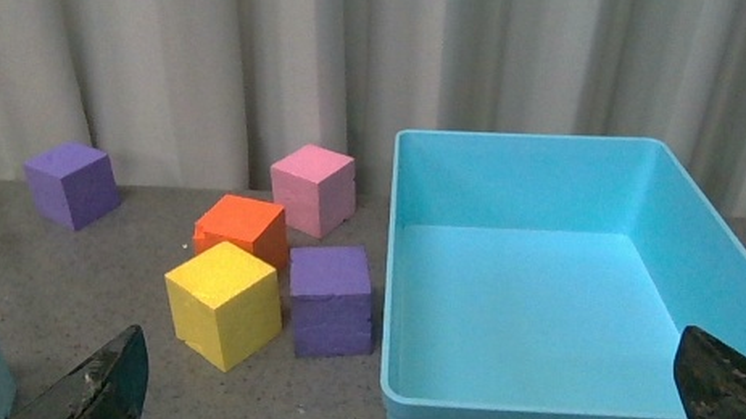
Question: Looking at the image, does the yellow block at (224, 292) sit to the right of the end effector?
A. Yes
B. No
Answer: B

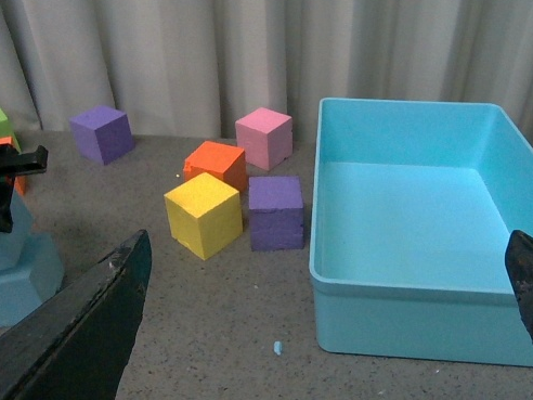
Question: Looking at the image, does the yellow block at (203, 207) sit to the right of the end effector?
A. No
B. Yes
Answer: A

